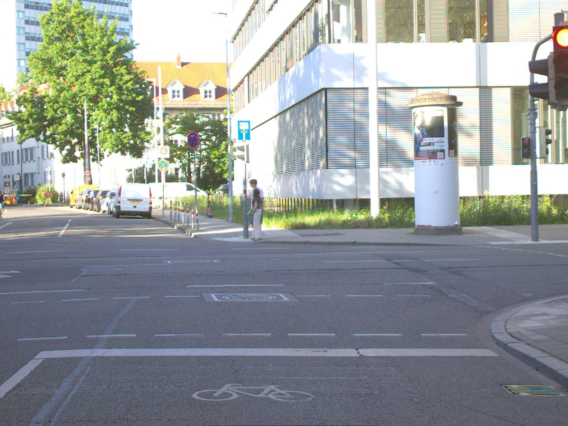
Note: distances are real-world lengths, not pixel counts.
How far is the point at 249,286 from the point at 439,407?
32.7 ft

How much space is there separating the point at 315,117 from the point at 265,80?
2399 centimetres

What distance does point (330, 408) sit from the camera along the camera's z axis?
8724 millimetres

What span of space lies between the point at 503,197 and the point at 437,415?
33940mm

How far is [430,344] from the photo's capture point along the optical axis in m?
12.2

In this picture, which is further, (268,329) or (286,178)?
(286,178)

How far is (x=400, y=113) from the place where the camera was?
155 ft

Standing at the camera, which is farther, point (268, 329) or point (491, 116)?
point (491, 116)

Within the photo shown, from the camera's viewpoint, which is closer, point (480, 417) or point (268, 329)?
point (480, 417)

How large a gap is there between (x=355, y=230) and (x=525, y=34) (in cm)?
1352

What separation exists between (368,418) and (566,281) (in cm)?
1158

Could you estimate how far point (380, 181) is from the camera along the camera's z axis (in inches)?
1855

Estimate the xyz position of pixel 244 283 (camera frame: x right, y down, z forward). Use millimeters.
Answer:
(-628, 1105, 19103)

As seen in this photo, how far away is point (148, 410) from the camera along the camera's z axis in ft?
28.0

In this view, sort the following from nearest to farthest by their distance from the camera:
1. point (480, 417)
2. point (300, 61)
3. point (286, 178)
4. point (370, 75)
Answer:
point (480, 417) < point (370, 75) < point (300, 61) < point (286, 178)

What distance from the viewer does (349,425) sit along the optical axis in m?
8.15

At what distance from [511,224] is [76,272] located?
20.9m

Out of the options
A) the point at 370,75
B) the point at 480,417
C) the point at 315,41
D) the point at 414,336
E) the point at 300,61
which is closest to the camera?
the point at 480,417

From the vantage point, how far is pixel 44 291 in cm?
1848

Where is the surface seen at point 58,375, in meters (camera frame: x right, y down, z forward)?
(-1.88, 1.35, 10.18)

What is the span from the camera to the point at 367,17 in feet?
170

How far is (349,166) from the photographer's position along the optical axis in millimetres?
47056

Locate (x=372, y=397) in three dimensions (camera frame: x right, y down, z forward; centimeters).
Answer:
(68, 139, 927)
